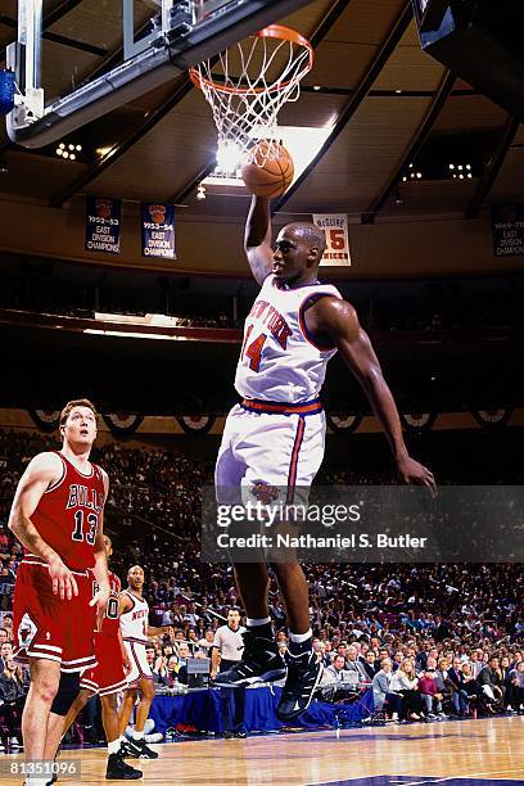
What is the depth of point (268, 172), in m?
4.48
